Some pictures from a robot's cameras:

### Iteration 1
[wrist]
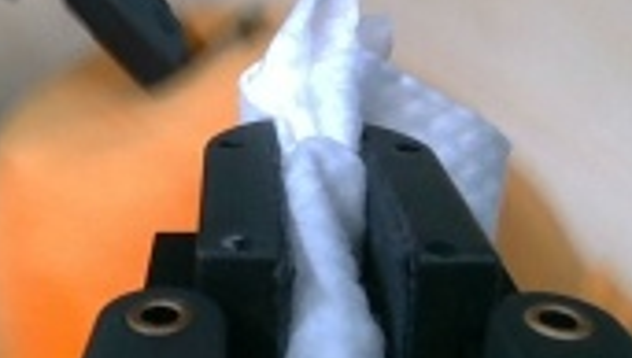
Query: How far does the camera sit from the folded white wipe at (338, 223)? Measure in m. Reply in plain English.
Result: The z-distance from the camera to the folded white wipe at (338, 223) is 0.091m.

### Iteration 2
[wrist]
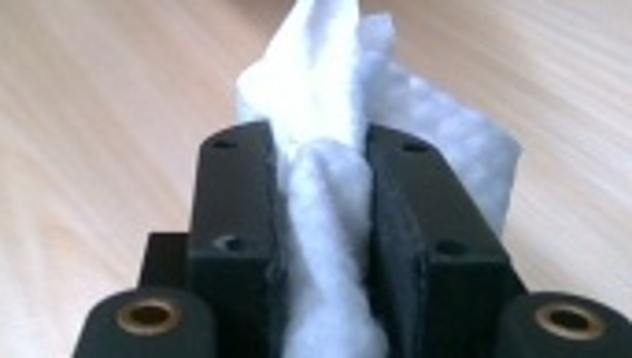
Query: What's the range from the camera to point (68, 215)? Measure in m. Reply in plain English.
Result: The z-distance from the camera to point (68, 215) is 0.232m.

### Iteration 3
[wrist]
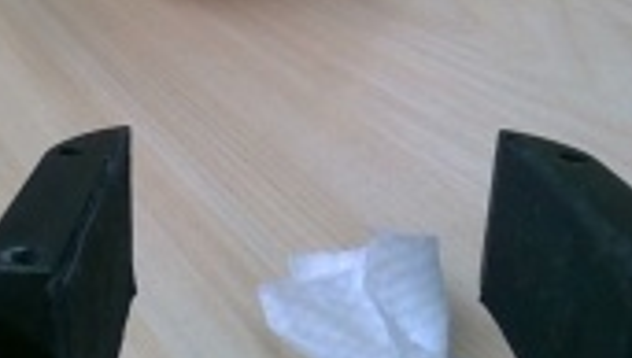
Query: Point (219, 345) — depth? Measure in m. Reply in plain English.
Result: The estimated depth of point (219, 345) from the camera is 0.190m.
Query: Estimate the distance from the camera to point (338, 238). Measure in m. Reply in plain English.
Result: The camera's distance to point (338, 238) comes out to 0.202m.
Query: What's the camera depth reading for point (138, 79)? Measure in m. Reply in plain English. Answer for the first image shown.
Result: In camera coordinates, point (138, 79) has a depth of 0.163m.
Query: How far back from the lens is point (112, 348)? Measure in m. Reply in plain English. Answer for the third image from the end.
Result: The depth of point (112, 348) is 0.064m.
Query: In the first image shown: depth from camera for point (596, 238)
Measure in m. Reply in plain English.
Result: From where the picture was taken, point (596, 238) is about 0.226m away.
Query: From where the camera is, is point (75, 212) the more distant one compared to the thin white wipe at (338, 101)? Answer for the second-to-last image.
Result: Yep
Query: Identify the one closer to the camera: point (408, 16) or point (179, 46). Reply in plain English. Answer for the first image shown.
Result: Comparing point (408, 16) and point (179, 46), the smaller distance from the camera belongs to point (179, 46).
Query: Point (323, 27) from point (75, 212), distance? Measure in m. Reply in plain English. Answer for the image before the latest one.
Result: Measured in 3D, the distance from point (323, 27) to point (75, 212) is 0.131m.
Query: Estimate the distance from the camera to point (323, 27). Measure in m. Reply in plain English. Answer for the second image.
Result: Measured from the camera, point (323, 27) is 0.127m away.
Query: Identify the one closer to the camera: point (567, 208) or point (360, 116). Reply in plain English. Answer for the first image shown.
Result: Between point (567, 208) and point (360, 116), the one that comes first in depth is point (360, 116).
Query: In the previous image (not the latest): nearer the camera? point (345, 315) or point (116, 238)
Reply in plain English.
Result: In the comparison between point (345, 315) and point (116, 238), the closer to the camera is point (345, 315).
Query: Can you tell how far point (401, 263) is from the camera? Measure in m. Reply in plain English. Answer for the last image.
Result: Point (401, 263) has a depth from the camera of 0.153m.
